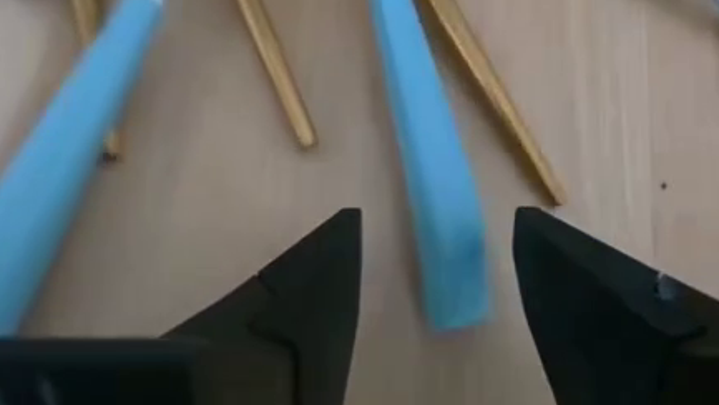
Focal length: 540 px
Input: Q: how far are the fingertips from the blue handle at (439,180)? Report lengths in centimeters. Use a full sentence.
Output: Measured at the fingertips, my distance to the blue handle at (439,180) is 0.9 cm.
